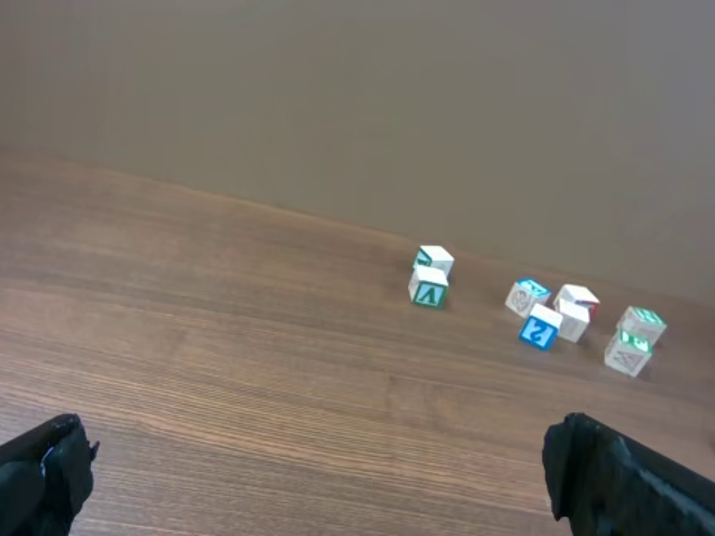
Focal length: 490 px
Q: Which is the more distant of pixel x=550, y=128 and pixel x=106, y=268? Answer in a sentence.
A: Comparing pixel x=550, y=128 with pixel x=106, y=268, the object at greater depth is pixel x=550, y=128.
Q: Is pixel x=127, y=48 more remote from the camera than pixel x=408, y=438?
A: yes
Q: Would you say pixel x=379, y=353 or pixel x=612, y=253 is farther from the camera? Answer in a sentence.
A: Of pixel x=379, y=353 and pixel x=612, y=253, the more remote from the camera is pixel x=612, y=253.
